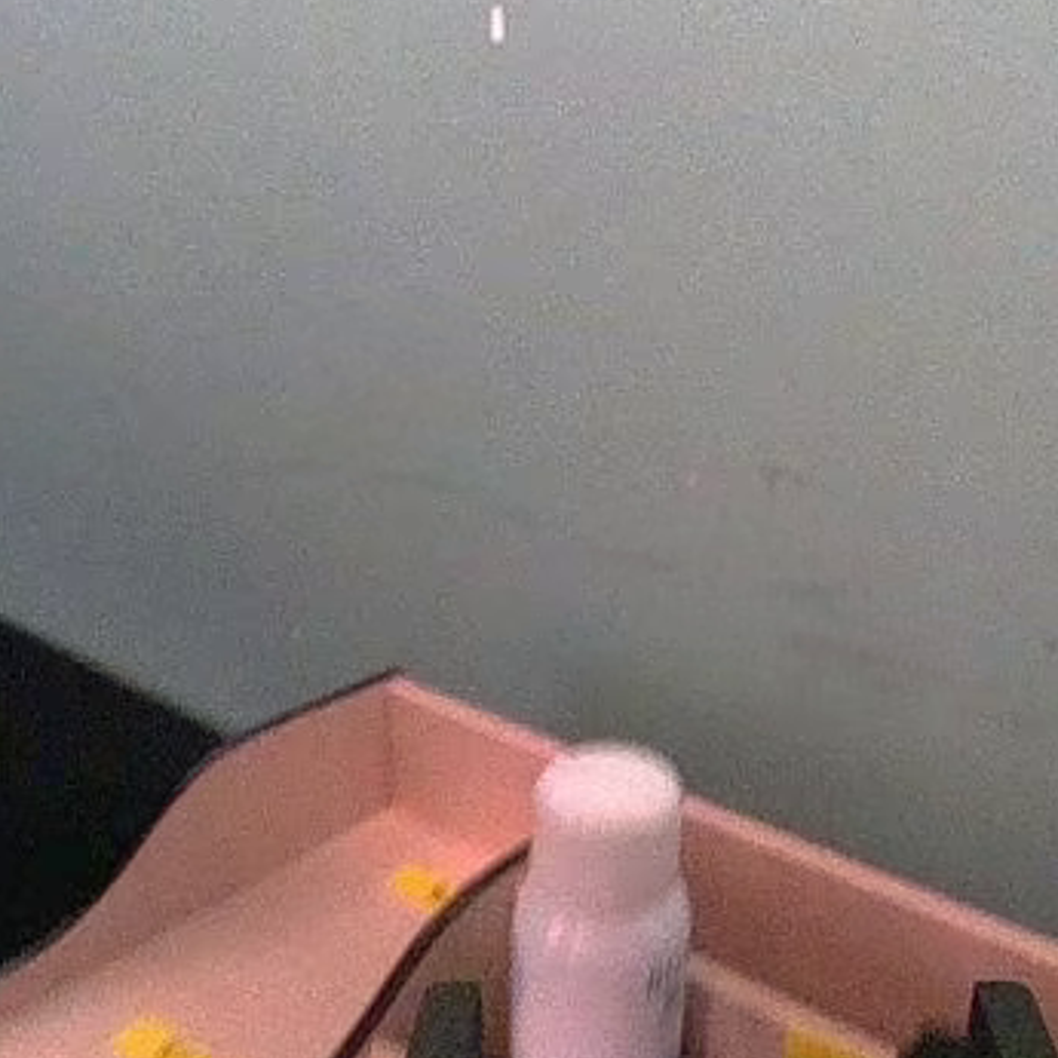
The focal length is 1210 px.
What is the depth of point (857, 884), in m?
0.347
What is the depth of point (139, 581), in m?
0.693
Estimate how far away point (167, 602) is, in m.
0.682
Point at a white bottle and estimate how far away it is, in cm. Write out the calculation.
Position in the image: (599, 906)
Edge pixels: (512, 954), (684, 958)
Span in pixels = √((684 - 512)² + (958 - 954)²) = 172 px
Real span ≈ 4.1 cm
Depth = focal length · real span / span in pixels = 1210 · 4.1 / 172 = 28.8 cm
